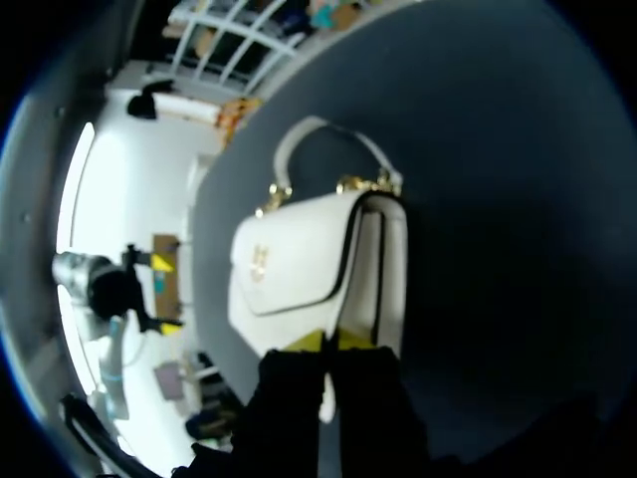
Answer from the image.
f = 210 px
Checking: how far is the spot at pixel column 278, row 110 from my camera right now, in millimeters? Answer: I'd say 305mm.
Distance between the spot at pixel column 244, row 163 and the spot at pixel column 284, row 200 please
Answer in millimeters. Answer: That's roughly 201mm.
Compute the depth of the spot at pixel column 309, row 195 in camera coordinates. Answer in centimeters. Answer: The spot at pixel column 309, row 195 sits about 22.5cm away.
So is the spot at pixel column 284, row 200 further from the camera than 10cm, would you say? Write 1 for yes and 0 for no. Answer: 1
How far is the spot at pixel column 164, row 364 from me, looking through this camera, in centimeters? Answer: Around 187.0cm.
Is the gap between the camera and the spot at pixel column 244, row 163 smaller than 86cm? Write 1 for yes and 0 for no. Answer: 1
